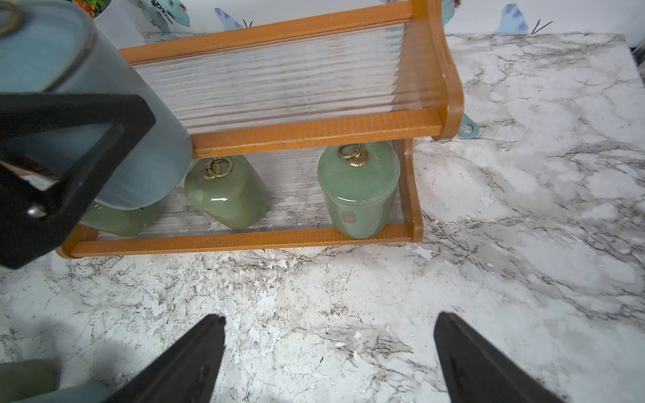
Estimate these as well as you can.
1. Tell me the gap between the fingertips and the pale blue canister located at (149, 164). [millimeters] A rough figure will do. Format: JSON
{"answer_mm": 140}
